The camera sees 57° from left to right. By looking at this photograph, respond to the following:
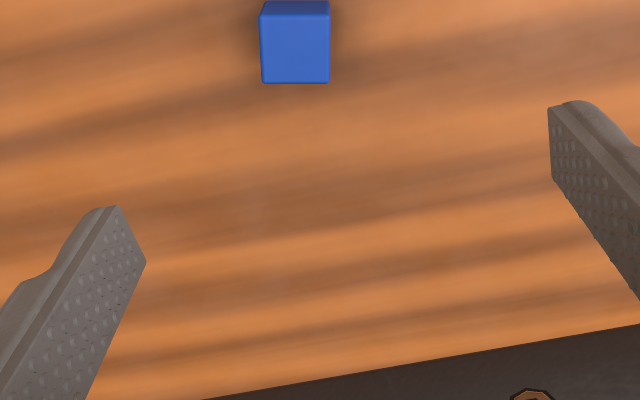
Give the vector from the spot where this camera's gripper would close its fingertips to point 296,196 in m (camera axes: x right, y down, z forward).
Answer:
(-0.016, 0.001, 0.164)

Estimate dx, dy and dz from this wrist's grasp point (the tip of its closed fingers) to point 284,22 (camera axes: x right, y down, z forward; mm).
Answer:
(-18, -71, 88)

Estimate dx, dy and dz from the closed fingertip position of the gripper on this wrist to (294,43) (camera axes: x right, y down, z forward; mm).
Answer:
(-14, -63, 92)

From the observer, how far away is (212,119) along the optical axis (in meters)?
0.295

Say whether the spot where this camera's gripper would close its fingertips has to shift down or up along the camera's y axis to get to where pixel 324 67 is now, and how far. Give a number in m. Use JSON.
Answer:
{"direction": "up", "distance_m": 0.054}

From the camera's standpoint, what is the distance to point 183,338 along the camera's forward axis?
37.1 centimetres

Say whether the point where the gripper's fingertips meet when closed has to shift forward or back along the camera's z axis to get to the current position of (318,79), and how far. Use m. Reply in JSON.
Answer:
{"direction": "forward", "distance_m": 0.100}

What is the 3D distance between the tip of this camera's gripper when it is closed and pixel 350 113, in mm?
146

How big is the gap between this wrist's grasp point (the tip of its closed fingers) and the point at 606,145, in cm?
6.6

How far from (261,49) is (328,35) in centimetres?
2.9

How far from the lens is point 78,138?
11.84 inches

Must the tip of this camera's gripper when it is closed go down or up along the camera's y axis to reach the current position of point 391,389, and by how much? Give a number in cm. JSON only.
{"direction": "down", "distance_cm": 2.3}

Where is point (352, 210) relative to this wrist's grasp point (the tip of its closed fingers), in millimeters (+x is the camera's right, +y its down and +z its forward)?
(15, 8, 168)

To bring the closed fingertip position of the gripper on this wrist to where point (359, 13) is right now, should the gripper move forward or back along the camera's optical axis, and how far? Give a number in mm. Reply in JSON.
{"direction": "forward", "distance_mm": 115}

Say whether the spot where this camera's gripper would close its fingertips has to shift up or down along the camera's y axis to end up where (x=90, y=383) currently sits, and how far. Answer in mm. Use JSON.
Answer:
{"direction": "down", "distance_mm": 42}

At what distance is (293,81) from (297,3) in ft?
0.116

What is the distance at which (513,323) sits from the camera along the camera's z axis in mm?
361

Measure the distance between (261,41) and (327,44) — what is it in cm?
2.8

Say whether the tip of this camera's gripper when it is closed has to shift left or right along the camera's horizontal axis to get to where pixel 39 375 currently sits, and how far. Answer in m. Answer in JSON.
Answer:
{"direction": "left", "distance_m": 0.056}

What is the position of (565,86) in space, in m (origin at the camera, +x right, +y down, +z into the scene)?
(0.119, -0.055, 0.284)
